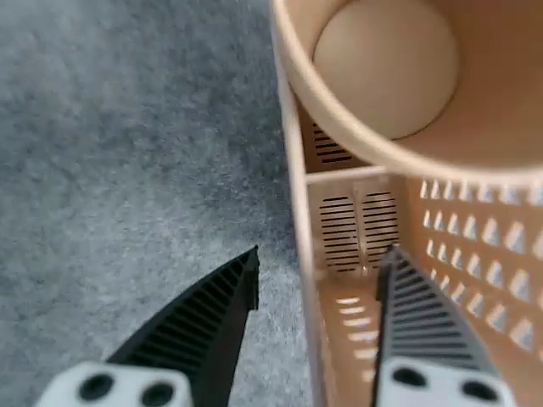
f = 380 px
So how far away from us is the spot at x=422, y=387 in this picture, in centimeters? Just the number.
7.2
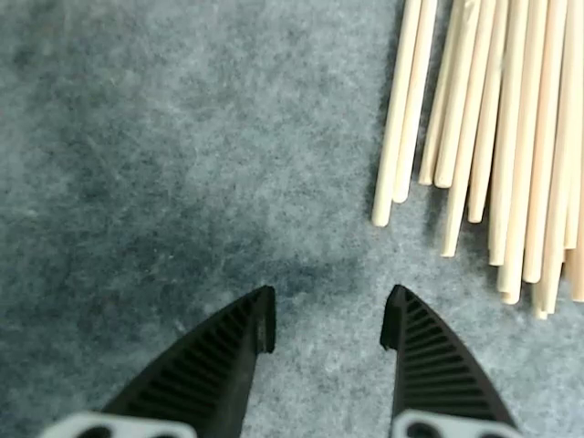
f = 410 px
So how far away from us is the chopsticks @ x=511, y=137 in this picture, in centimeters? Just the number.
13.6
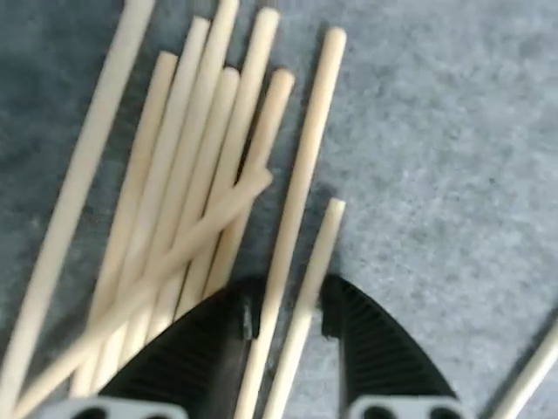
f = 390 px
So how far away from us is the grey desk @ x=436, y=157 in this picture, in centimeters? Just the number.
12.1
